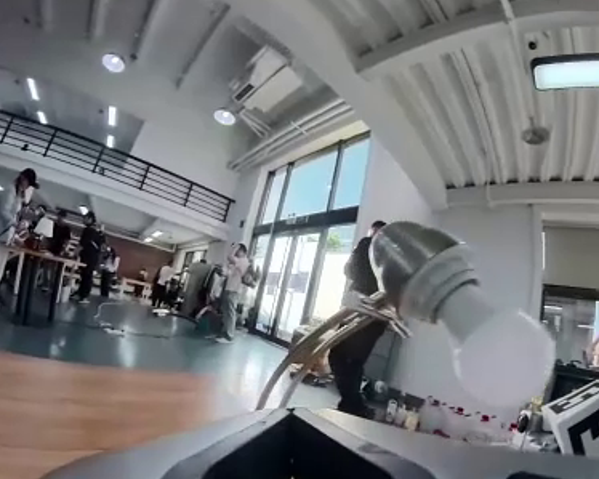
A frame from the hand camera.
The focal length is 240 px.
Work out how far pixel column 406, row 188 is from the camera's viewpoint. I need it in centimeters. 337.5 cm
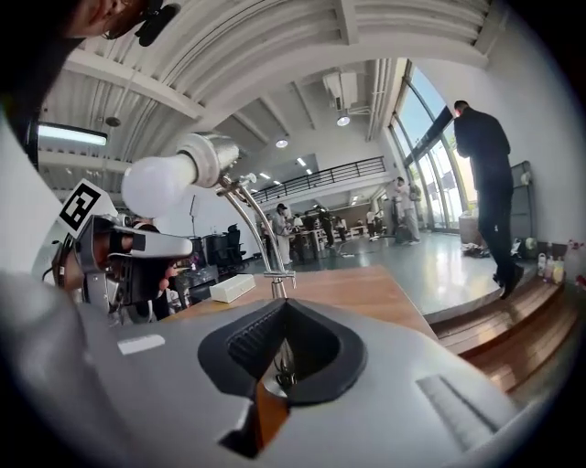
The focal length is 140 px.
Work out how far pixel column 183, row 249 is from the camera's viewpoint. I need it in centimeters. 14.8 cm
